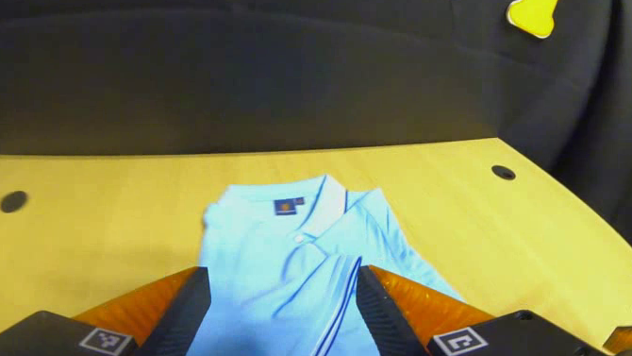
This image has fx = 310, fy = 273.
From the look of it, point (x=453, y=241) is 0.341 m from the camera.
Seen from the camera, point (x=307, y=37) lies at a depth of 0.319 m.
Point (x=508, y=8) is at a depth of 0.359 m.
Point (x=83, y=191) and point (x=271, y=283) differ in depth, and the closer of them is point (x=271, y=283).
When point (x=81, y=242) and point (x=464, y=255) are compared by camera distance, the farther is point (x=464, y=255).
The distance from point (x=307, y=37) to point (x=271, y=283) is 0.301 m.
